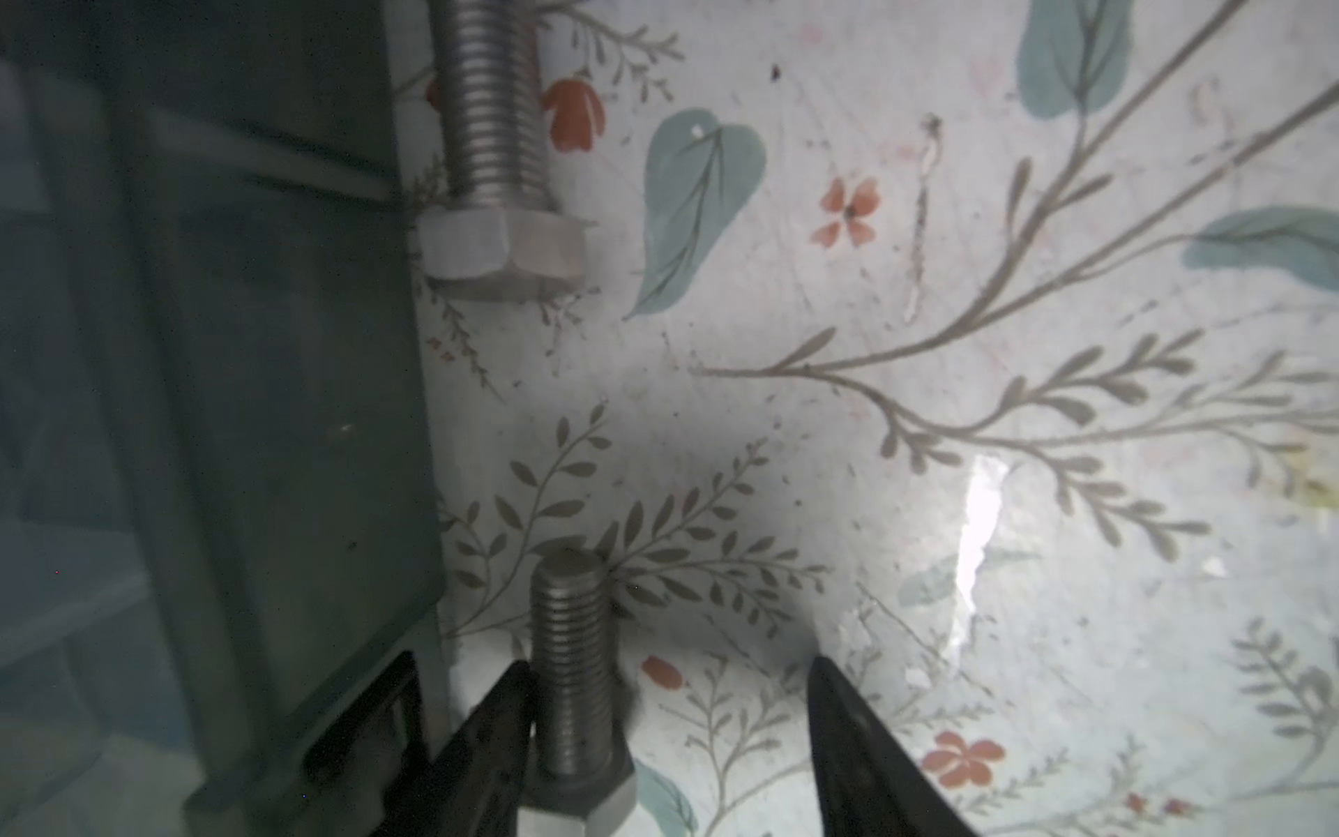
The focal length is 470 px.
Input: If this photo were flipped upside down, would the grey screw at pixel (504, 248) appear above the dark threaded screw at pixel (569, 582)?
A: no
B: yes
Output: A
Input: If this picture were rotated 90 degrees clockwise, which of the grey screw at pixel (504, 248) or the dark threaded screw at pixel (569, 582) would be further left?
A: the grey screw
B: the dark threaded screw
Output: B
